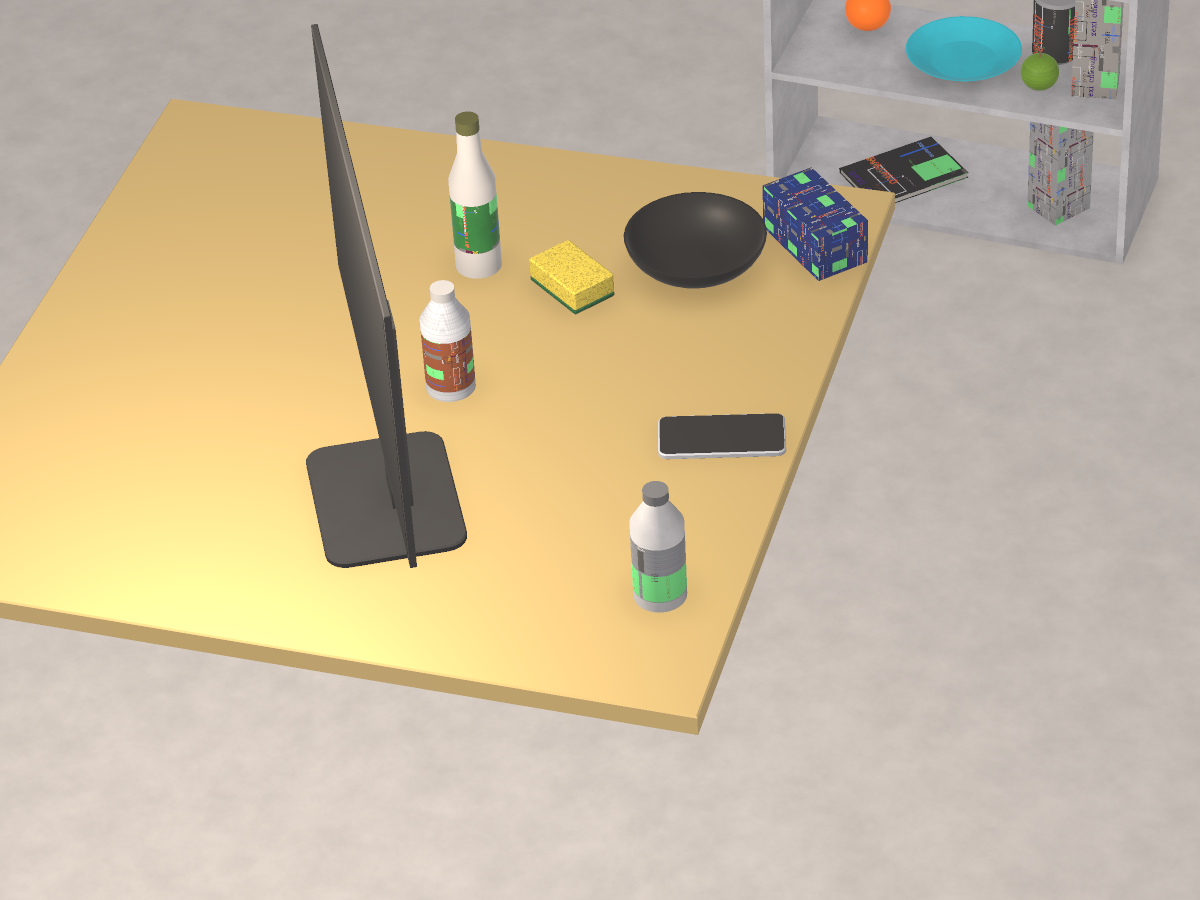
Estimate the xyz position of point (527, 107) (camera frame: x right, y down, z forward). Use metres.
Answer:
(-0.122, -0.576, 6.238)

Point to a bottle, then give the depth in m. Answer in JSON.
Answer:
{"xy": [447, 345], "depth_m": 4.543}

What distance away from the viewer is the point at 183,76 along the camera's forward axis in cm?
635.6

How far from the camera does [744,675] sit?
515.7 cm

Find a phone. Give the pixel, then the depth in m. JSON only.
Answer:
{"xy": [721, 436], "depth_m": 4.513}

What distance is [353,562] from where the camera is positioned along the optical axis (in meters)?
4.37

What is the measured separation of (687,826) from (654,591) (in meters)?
0.76

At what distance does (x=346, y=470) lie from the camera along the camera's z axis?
449.3cm

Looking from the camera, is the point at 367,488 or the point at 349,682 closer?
the point at 367,488

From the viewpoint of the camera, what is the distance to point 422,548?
14.362 feet

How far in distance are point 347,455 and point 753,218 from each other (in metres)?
0.66

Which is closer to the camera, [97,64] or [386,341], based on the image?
[386,341]

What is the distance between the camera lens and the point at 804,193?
15.694 feet

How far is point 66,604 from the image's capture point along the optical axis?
4.34 metres

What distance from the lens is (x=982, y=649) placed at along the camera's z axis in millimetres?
5176

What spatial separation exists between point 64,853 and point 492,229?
1.02 meters

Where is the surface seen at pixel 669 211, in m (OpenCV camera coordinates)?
(0.091, -0.311, 4.830)

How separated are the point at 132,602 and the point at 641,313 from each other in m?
0.79

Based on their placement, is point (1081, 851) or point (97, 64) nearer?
point (1081, 851)
